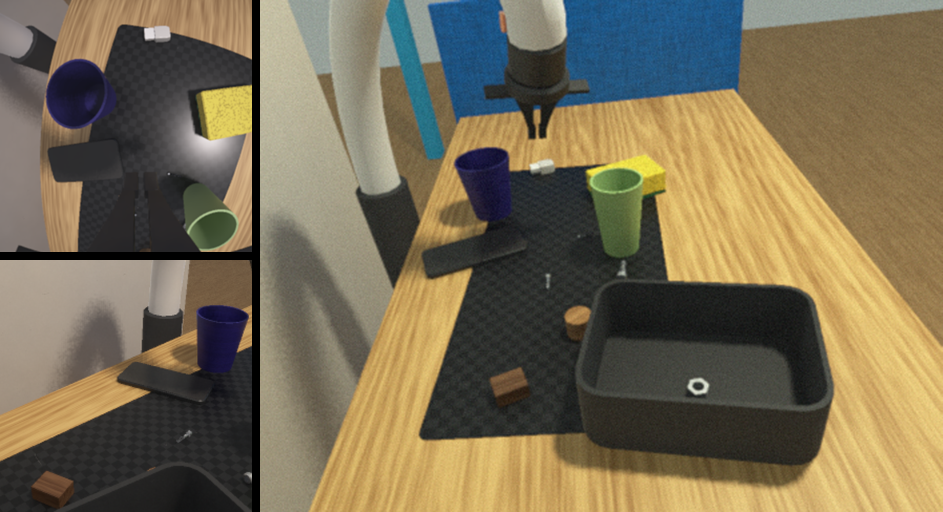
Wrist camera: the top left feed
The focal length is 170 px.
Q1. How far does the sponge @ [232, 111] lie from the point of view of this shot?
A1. 21.1 cm or so.

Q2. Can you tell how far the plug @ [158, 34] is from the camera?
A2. Somewhere near 24.5 cm.

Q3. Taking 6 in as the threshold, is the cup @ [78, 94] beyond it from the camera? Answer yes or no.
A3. Yes

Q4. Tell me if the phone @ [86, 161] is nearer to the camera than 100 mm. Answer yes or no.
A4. No

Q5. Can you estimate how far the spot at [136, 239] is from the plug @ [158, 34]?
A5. Roughly 39.5 cm in a straight line.

